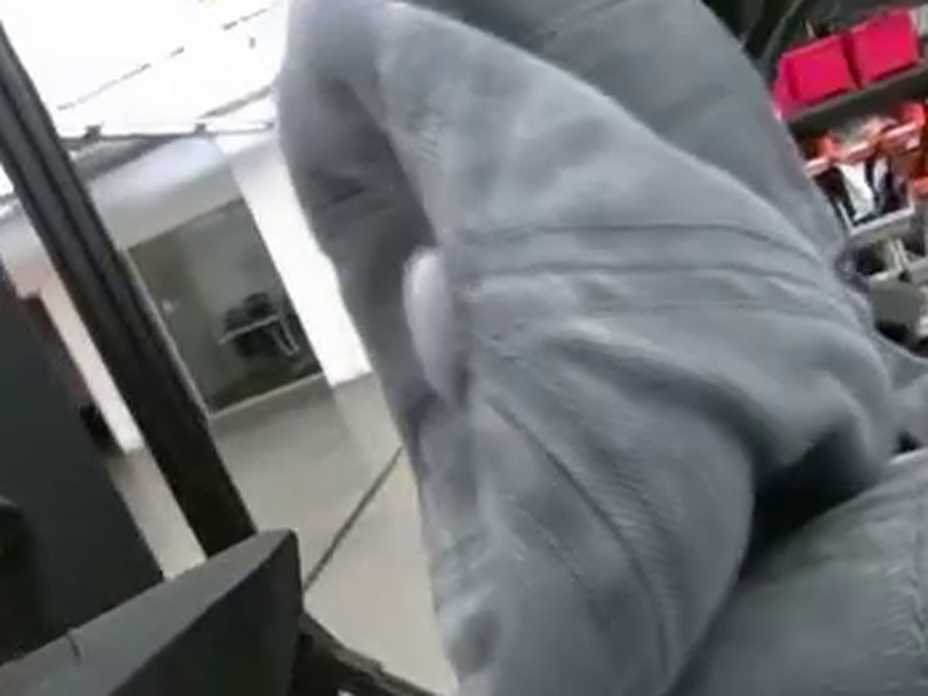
How far does the cloth @ (x=700, y=542) sit to either side of the jaws, in m? A rough figure will do.
Looks like 0.01 m to the right.

